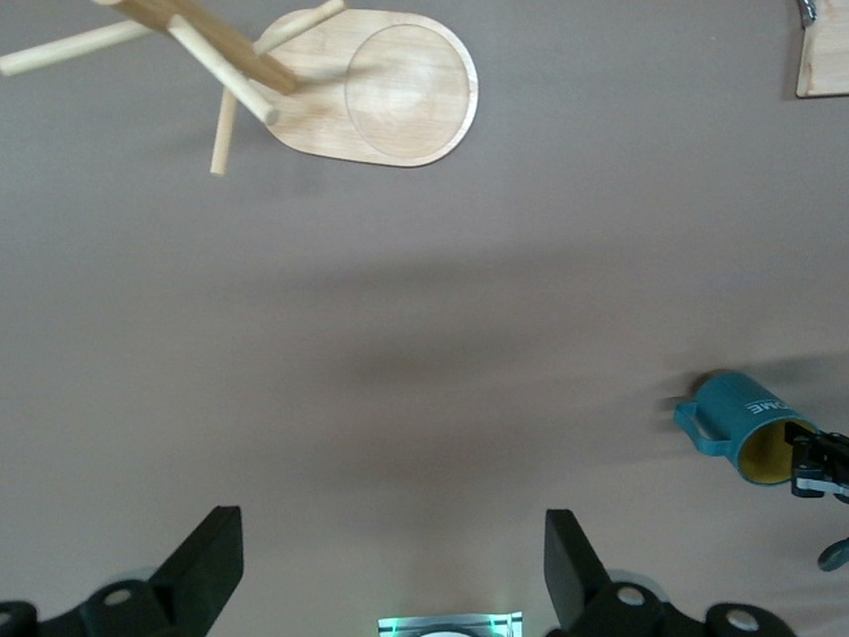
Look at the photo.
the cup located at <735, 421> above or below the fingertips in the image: above
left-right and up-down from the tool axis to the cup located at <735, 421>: 29.8 centimetres to the right / 5.6 centimetres down
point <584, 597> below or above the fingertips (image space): below
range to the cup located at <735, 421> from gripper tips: 43.4 centimetres
